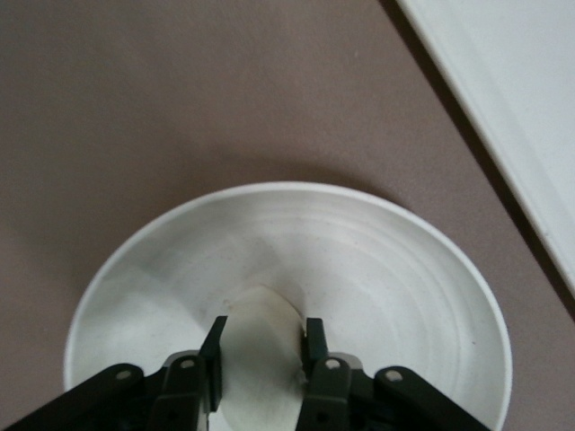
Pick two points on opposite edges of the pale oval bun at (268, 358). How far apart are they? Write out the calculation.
Physical size ≈ 3.0 cm
Edge pixels: (222, 357), (301, 360)
Size in pixels = sqrt((301 - 222)^2 + (360 - 357)^2) = 79 px
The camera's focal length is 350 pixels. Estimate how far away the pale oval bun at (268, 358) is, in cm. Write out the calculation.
Depth = focal length * physical size / size in pixels = 350 * 3.0 / 79 = 13.3 cm
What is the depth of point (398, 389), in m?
0.104
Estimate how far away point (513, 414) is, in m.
0.188
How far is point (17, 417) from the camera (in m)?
0.187
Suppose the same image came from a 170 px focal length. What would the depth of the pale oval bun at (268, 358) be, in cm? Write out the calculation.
Depth = focal length * physical size / size in pixels = 170 * 3.0 / 79 = 6.5 cm
